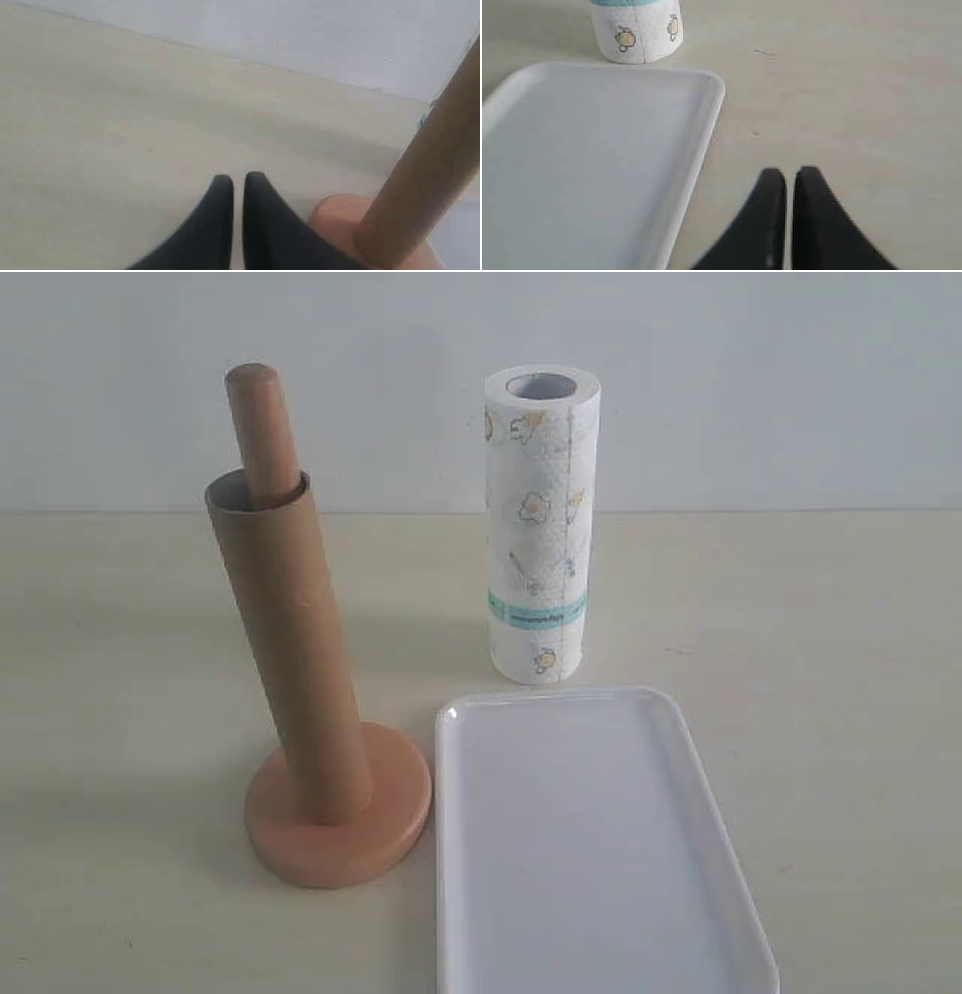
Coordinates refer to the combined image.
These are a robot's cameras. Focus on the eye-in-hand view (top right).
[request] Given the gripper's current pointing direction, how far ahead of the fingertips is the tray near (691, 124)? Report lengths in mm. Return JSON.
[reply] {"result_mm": 257}
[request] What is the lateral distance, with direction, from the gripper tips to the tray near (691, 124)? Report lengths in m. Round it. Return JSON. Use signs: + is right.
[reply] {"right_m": -0.08}
